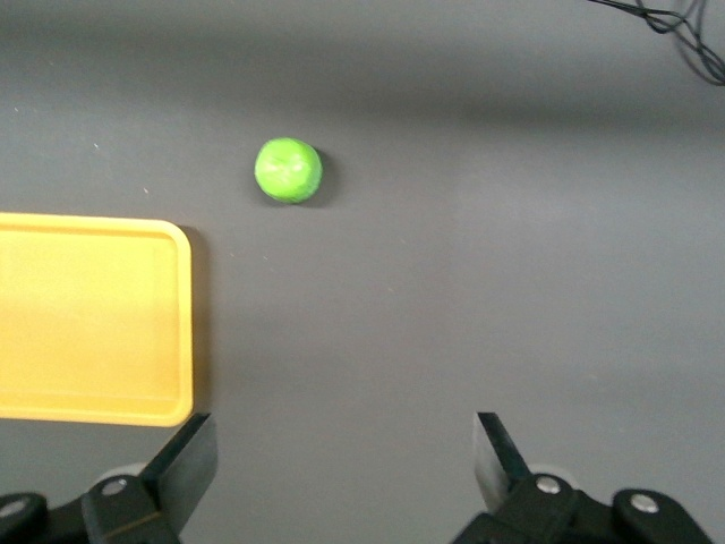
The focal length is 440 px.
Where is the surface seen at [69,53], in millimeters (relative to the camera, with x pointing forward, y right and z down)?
(532, -362, -269)

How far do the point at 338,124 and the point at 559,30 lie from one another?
0.941ft

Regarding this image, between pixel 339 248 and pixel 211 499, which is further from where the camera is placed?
pixel 211 499

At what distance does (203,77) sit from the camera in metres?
0.533

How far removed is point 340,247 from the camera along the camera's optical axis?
56.0 cm

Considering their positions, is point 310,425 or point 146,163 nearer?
point 146,163

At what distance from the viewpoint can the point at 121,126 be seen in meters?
0.543

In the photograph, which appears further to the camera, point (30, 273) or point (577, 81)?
point (30, 273)

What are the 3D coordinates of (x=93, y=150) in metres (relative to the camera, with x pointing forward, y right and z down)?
(0.547, -0.343, -0.156)

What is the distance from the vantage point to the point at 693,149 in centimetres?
53.6

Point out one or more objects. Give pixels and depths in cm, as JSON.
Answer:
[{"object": "tray", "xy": [170, 408], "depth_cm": 56.9}, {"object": "apple", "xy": [289, 170], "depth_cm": 48.1}]

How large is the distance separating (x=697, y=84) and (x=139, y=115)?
68.3 cm

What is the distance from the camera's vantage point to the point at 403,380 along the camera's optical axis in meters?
0.583

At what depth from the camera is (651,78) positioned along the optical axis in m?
0.526

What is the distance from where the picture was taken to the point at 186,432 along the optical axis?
13.5 centimetres

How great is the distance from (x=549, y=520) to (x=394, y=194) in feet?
1.578

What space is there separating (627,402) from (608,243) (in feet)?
0.716

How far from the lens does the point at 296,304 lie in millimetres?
571
